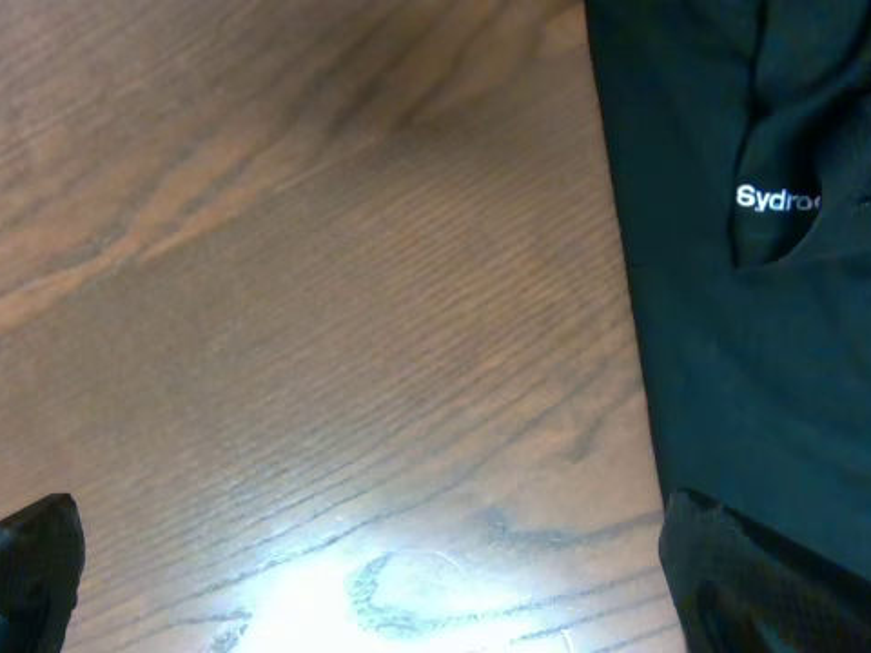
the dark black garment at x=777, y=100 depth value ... 26 cm.
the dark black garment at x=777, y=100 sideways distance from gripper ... Right by 18 cm.
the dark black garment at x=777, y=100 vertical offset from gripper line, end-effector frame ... Up by 5 cm.
